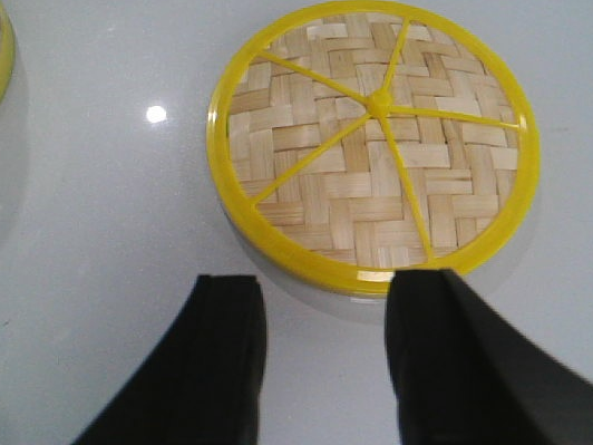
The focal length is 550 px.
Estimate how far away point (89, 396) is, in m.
0.305
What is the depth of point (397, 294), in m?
0.105
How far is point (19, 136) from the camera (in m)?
0.370
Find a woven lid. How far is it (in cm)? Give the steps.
Position in the image: (373, 143)
Opposite edges: (216, 184), (526, 103)
Apparent size = sqrt((526 - 216)^2 + (184 - 103)^2) = 320 px
True size: about 21.8 cm
Depth = focal length * true size / apparent size = 550 * 21.8 / 320 = 37.5 cm
